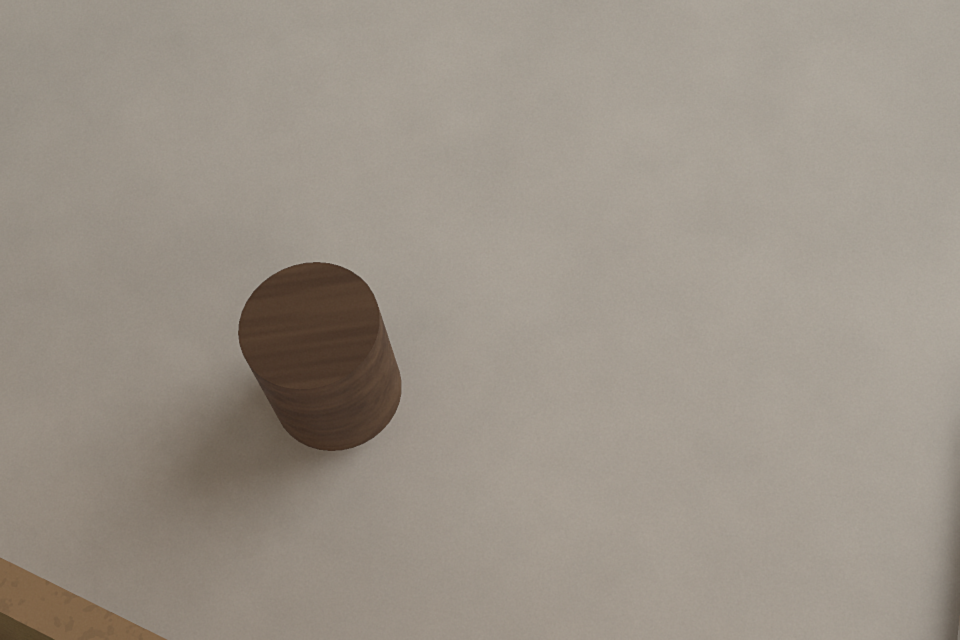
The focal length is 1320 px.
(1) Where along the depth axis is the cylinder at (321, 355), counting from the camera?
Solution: 14.0 in.
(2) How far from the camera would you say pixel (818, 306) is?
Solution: 15.7 in.
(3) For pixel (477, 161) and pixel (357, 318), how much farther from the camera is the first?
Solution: 2.9 in.
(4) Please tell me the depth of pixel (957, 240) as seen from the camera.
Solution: 16.0 in.
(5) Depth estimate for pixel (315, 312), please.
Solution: 14.3 in.
